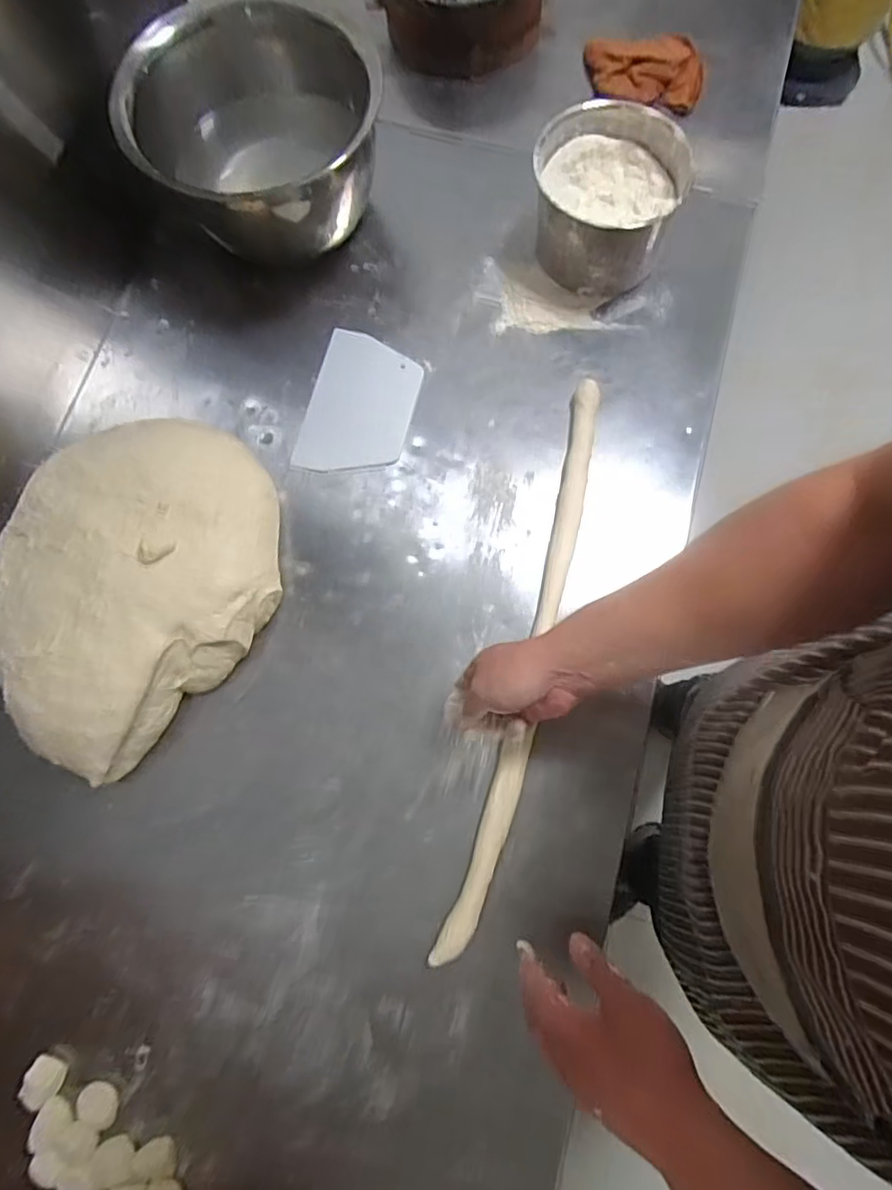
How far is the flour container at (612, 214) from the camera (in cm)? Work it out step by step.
Edge pixels: (605, 98), (605, 303)
Real span: about 24.8 cm
Span in pixels = 303 - 98 = 205 px
Focal length: about 590 px
Depth = focal length * real span / span in pixels = 590 * 24.8 / 205 = 71.4 cm
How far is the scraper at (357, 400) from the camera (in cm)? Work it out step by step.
Edge pixels: (367, 334), (322, 472)
Real span: about 17.5 cm
Span in pixels = sqrt((367 - 322)^2 + (472 - 334)^2) = 145 px
Depth = focal length * real span / span in pixels = 590 * 17.5 / 145 = 71.2 cm
